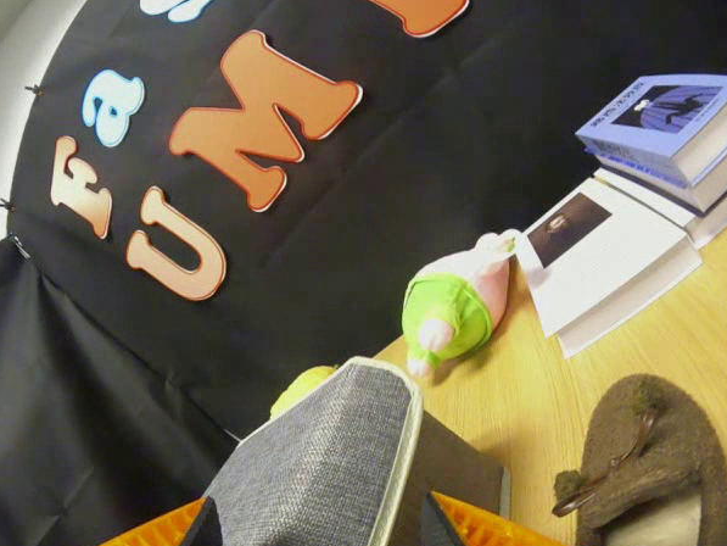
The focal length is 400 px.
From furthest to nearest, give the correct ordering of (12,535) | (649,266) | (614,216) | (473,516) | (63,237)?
(63,237) > (12,535) > (614,216) > (649,266) > (473,516)

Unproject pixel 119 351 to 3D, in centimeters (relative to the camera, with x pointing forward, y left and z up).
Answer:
(109.1, 78.2, -26.6)

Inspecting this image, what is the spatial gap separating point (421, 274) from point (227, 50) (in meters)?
0.664

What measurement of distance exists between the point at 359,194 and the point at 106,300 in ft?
2.946

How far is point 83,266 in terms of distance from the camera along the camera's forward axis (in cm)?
104.5

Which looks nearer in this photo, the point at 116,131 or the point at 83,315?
the point at 116,131

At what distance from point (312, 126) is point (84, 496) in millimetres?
1193

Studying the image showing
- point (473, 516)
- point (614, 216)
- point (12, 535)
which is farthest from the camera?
point (12, 535)

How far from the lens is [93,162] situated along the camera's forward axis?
0.874 metres

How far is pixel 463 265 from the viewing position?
443 mm

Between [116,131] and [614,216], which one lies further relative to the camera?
[116,131]

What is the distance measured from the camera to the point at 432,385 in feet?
1.623

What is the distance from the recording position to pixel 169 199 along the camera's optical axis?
85.7 centimetres

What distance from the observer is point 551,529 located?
0.185 meters

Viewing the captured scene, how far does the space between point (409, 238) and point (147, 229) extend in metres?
0.653

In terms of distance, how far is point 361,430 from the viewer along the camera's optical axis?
0.580 ft

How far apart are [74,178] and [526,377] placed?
121.9 centimetres

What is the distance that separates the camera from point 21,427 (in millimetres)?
740

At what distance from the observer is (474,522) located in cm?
10.7

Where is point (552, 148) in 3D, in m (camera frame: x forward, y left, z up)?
(0.622, -0.334, 0.264)

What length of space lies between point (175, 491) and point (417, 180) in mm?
1108

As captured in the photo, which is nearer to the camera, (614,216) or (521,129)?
(614,216)

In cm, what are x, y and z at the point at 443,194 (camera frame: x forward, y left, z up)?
(71.1, -14.7, 16.7)
